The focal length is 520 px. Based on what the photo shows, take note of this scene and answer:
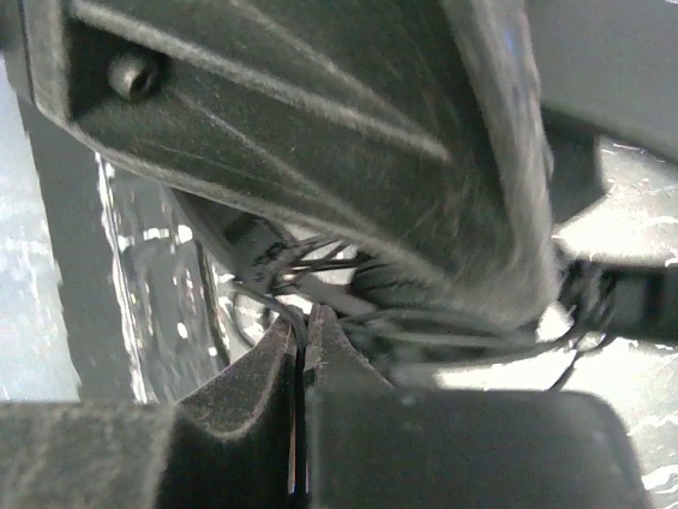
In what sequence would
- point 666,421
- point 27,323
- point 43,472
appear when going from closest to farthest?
point 43,472 < point 666,421 < point 27,323

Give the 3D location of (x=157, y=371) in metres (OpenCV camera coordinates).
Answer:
(-0.140, 0.091, 0.400)

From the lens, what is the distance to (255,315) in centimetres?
39.2

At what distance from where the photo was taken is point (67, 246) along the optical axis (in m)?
0.411

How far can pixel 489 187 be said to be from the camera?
0.241 ft

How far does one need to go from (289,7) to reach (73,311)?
0.409 metres

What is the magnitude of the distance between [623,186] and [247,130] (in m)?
0.352

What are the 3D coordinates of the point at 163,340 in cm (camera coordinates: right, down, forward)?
(-13.6, 6.6, 40.1)

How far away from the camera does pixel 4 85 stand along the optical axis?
0.421 m

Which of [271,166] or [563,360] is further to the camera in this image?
[563,360]

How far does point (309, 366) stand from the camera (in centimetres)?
9.5

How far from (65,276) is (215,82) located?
395 millimetres

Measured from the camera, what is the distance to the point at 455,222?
0.263 ft

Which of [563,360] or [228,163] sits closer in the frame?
[228,163]

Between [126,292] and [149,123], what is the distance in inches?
14.07

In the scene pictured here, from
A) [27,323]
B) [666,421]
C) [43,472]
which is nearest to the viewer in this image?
[43,472]

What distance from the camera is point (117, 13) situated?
62 millimetres

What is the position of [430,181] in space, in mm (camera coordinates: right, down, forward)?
(13, -10, 75)

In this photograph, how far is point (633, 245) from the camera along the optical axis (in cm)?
35.9

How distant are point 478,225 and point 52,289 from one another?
418 millimetres

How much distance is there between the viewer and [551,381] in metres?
0.365

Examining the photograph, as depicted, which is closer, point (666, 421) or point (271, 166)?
point (271, 166)
